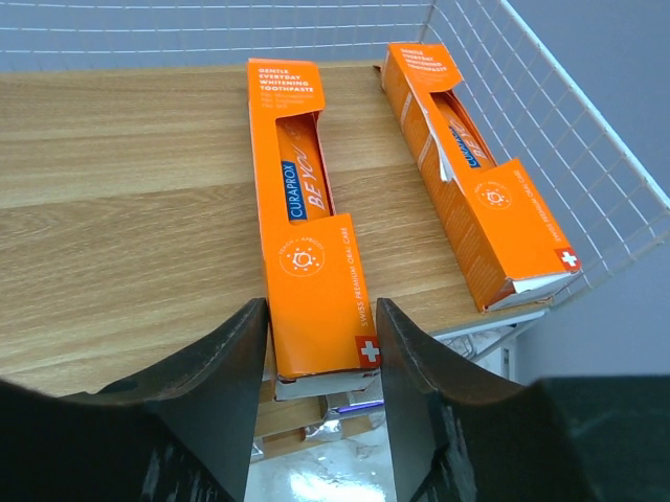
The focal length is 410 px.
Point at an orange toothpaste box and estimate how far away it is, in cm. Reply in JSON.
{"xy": [327, 349], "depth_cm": 13.3}
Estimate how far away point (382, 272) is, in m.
0.190
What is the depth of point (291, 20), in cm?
24.5
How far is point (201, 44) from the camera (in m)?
0.242
